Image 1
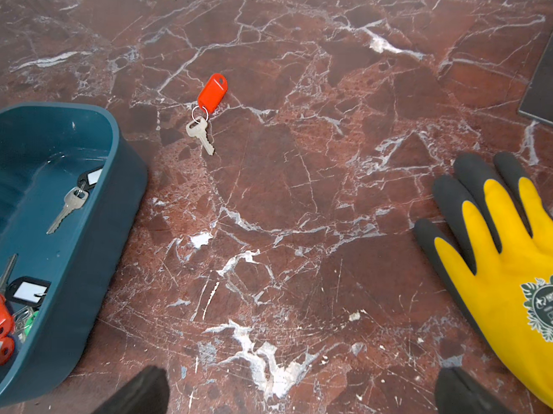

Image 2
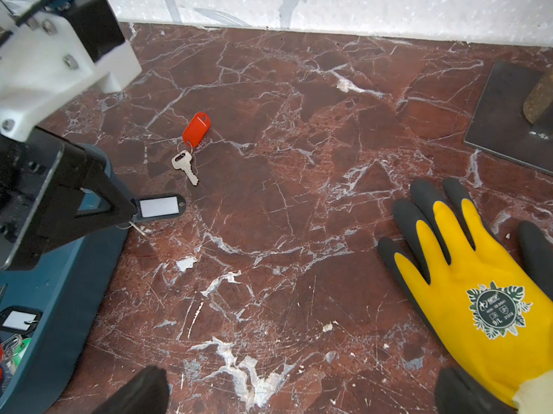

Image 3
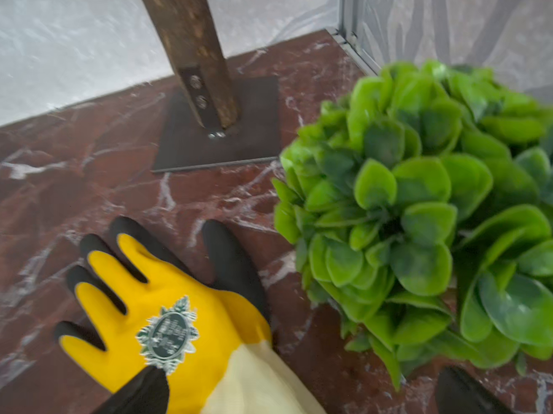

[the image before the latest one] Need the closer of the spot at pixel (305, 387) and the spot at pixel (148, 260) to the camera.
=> The spot at pixel (305, 387)
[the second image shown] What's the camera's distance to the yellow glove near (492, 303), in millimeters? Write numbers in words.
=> Two hundred fourteen millimetres
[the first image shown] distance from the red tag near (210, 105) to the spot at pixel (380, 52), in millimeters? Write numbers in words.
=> Two hundred eight millimetres
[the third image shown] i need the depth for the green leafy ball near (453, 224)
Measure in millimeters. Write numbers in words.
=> Ninety millimetres
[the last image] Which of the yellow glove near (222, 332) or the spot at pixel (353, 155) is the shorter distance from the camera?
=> The spot at pixel (353, 155)
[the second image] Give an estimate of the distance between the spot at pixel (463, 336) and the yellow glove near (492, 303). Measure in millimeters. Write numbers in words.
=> Thirty-six millimetres
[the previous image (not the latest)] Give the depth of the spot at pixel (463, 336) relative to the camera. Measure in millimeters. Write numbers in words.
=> Two hundred ten millimetres
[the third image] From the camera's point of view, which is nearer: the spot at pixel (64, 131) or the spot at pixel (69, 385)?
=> The spot at pixel (69, 385)
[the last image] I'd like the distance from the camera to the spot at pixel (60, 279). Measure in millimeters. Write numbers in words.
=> Two hundred seventy-four millimetres
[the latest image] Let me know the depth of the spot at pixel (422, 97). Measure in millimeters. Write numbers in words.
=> One hundred fourteen millimetres
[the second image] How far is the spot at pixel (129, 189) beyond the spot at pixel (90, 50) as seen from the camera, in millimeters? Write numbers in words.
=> One hundred eighty-three millimetres
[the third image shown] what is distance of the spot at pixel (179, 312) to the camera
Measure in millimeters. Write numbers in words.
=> Two hundred six millimetres
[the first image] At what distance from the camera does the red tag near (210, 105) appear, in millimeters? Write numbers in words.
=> Three hundred forty millimetres
